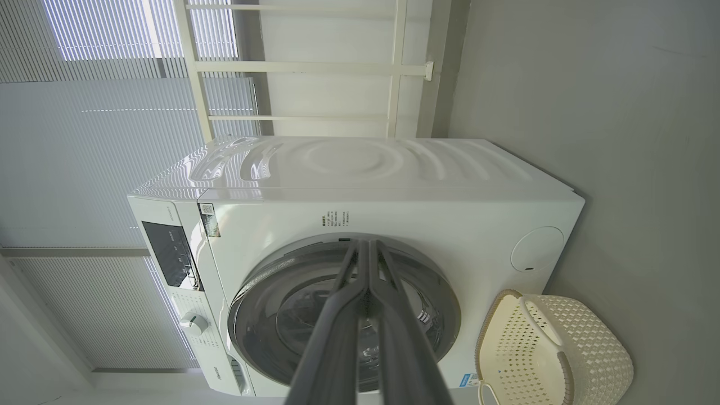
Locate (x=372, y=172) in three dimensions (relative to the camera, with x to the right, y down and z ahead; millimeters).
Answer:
(26, -56, 537)

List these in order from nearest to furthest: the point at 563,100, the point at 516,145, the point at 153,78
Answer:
the point at 563,100 < the point at 516,145 < the point at 153,78

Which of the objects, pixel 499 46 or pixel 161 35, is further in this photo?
pixel 161 35

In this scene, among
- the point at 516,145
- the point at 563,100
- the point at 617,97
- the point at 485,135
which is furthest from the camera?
the point at 485,135

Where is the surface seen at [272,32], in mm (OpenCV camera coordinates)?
(-330, -639, 1029)

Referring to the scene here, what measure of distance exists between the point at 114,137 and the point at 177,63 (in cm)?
44.1

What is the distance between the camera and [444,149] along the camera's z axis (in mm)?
670

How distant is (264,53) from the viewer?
3.463 feet

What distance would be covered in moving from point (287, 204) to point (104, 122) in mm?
1201

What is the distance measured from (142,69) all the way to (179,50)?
0.562 ft

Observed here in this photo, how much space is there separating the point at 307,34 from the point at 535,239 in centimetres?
103.1

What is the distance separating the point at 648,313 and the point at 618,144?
0.852 feet

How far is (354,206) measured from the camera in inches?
17.51

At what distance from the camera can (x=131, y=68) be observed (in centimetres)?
102.8

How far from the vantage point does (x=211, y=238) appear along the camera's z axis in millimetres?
465

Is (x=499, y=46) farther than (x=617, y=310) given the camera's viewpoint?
Yes

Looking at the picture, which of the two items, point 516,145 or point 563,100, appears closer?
point 563,100

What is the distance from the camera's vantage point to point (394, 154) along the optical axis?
62.2 centimetres

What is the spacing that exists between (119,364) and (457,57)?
2.692m

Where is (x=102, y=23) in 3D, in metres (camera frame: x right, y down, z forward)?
(-0.945, -0.651, 0.954)

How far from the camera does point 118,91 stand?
105.8cm

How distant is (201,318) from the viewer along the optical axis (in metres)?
0.551

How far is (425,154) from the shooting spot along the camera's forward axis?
0.629 metres
